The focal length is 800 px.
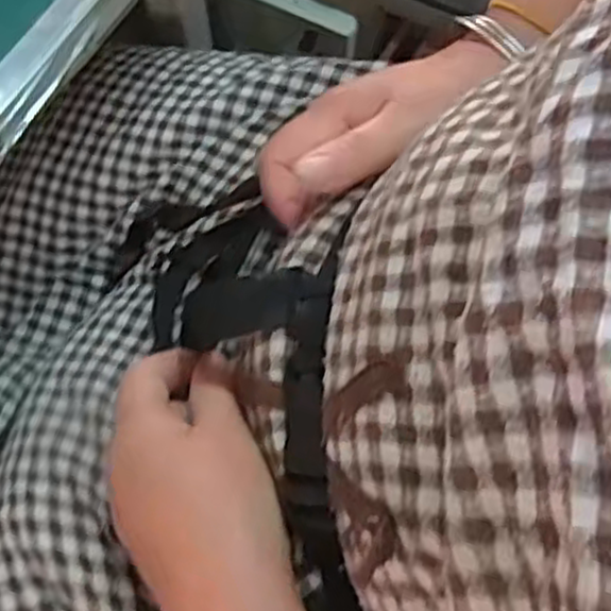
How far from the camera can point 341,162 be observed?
323mm

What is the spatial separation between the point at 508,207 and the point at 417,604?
124mm

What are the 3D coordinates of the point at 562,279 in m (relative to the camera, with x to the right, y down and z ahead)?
(0.053, -0.006, 0.171)

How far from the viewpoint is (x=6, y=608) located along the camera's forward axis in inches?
14.43

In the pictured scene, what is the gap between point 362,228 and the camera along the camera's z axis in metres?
0.30

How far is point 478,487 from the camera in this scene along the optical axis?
19.7 centimetres

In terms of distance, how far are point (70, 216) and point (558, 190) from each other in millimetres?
370

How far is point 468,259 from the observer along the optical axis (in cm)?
23.3

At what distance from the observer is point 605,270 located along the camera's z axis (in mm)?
165

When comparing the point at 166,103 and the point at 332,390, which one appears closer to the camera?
the point at 332,390

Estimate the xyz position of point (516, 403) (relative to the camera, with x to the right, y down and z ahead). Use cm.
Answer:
(4.6, 2.1, 18.6)

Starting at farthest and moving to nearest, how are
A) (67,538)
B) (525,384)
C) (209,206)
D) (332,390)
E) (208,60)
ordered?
(208,60) → (209,206) → (67,538) → (332,390) → (525,384)

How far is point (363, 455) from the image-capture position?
25.4 cm

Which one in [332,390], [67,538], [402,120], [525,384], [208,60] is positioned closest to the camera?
[525,384]

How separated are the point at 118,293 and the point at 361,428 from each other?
0.25m

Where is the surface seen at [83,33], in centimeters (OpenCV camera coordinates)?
(-10.9, -13.3, 37.3)

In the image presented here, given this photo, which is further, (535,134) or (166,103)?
(166,103)

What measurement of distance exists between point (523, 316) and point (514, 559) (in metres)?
0.05

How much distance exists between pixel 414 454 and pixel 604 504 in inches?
3.44

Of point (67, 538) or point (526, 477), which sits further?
point (67, 538)

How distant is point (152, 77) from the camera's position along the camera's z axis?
490 millimetres

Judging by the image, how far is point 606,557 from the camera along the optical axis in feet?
0.50

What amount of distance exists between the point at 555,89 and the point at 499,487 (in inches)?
3.69
